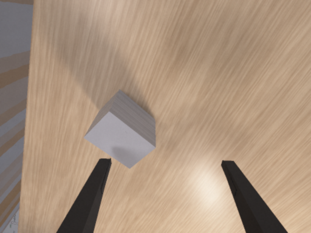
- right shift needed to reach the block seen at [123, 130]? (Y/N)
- N
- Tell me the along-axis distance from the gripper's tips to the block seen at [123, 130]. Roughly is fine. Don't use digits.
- seventeen millimetres
